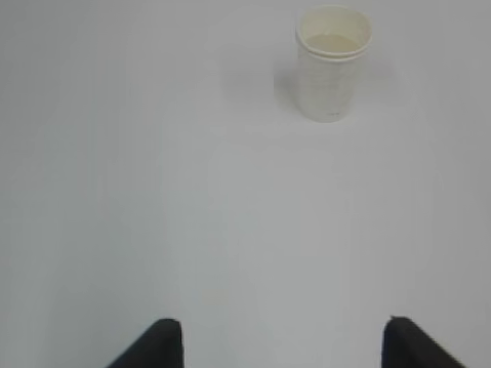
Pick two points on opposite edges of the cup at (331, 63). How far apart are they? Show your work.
Real size: about 5.8 cm
Edge pixels: (298, 63), (361, 63)
Apparent size = 361 - 298 = 63 px
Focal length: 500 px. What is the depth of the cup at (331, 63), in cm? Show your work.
Distance from the camera = focal length * real size / apparent size = 500 * 5.8 / 63 = 46.0 cm
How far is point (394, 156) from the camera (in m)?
0.483
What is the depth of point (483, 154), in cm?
48.4
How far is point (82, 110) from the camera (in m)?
0.513
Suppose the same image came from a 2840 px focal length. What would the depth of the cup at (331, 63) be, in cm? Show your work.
Distance from the camera = focal length * real size / apparent size = 2840 * 5.8 / 63 = 261.5 cm
